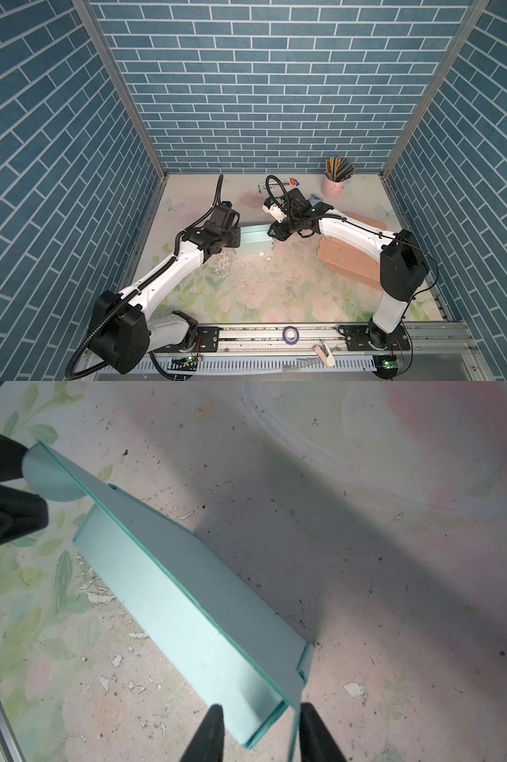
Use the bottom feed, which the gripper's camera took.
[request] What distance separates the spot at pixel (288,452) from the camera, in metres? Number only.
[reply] 0.237
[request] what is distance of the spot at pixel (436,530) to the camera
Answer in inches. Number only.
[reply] 7.7
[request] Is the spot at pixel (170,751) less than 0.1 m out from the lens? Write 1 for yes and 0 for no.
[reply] 0
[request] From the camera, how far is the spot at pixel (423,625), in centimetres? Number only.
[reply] 18.9
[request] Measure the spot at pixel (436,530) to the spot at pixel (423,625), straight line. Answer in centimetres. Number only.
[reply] 7.2
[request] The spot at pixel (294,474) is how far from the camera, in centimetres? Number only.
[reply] 23.2
